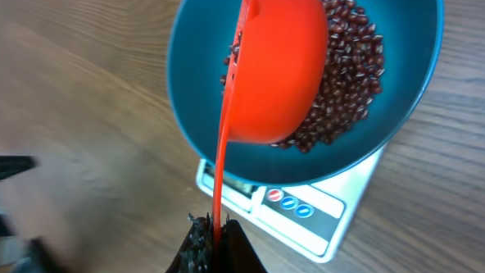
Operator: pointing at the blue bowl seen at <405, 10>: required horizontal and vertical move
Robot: Depth aside, aligning with the blue bowl seen at <405, 10> needs a move of 4.0 inches to the right and 2.9 inches up.
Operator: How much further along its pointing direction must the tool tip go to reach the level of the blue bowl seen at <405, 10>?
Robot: The approach-axis offset between the TCP and the blue bowl seen at <405, 10> is 3.7 inches.
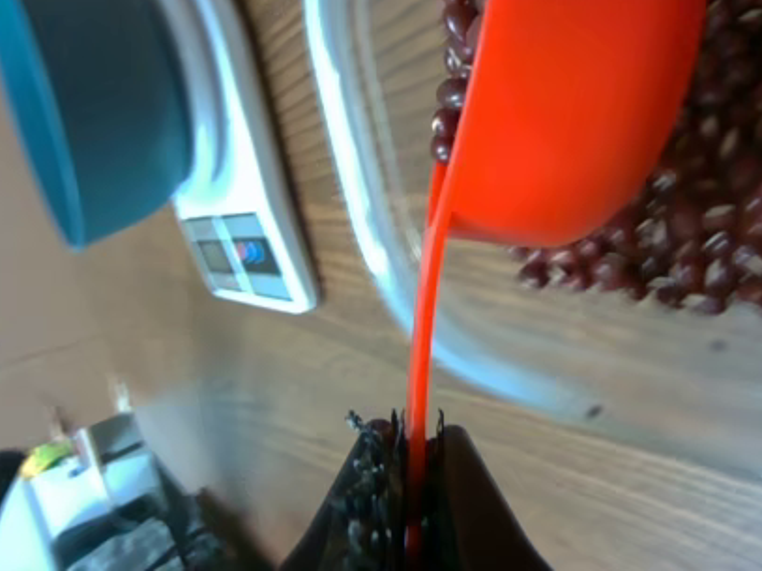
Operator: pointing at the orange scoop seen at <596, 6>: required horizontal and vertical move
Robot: Depth aside, aligning with the orange scoop seen at <596, 6> needs a move of 1.0 inches to the right and 2.5 inches up.
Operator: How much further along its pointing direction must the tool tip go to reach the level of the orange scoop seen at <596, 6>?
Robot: The approach-axis offset between the TCP and the orange scoop seen at <596, 6> is 0.9 inches.
